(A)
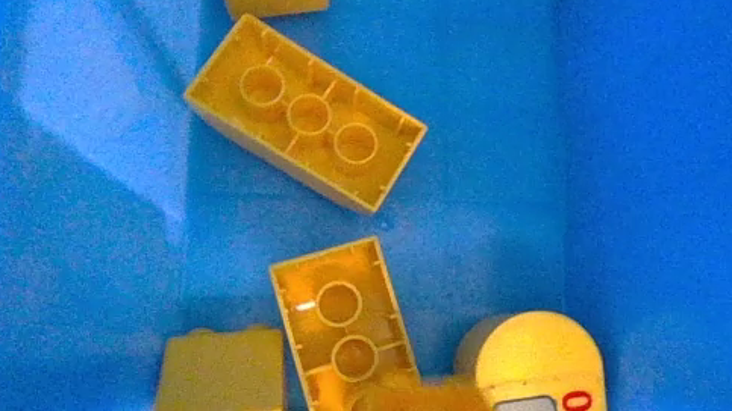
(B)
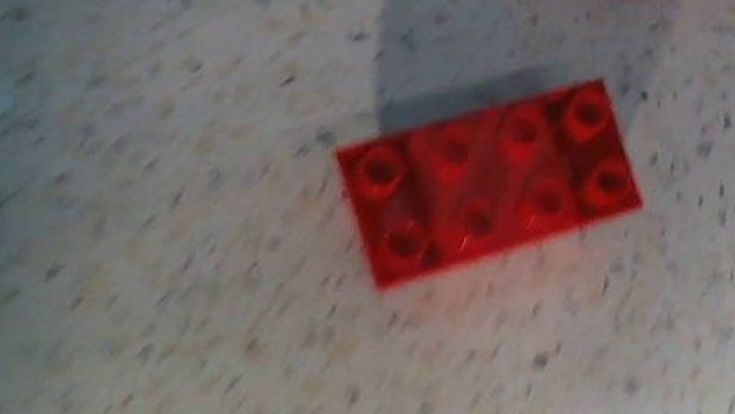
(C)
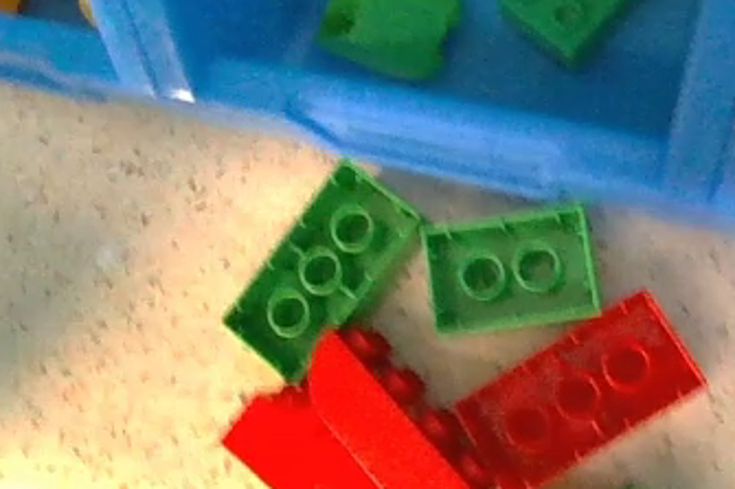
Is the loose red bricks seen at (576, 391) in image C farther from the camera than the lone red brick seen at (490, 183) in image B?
yes
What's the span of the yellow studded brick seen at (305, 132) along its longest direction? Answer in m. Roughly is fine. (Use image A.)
0.06 metres
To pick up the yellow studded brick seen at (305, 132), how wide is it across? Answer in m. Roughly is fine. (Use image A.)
0.03 metres
